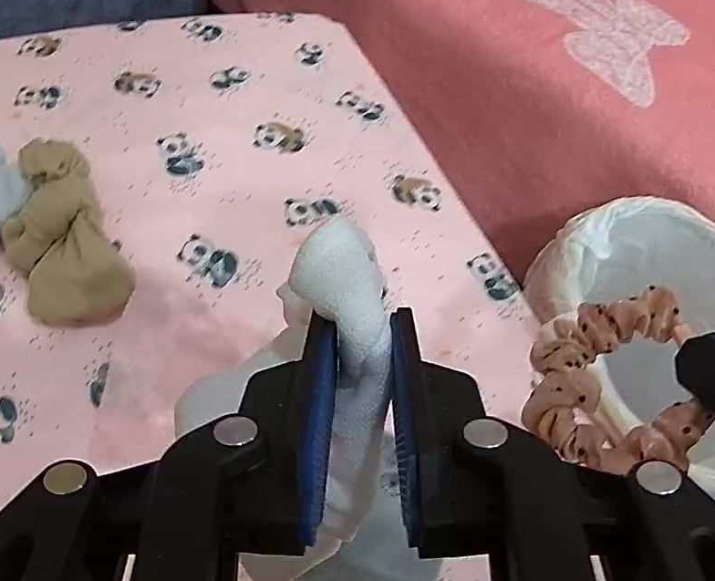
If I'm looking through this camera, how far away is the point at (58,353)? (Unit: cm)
26.4 centimetres.

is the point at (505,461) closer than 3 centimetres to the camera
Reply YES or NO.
NO.

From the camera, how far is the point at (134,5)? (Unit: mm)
626 millimetres.

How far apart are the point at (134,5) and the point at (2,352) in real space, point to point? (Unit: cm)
56.0 centimetres.

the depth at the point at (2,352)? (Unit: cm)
25.4 centimetres.

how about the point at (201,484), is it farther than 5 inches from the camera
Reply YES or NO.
NO.

